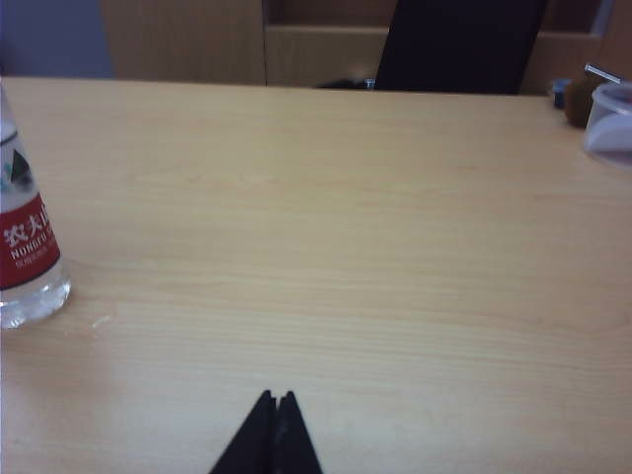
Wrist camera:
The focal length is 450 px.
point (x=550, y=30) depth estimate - 1.426 metres
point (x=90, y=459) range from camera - 0.230 metres
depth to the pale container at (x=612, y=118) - 0.550 metres
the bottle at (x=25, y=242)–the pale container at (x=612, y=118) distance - 0.620 metres
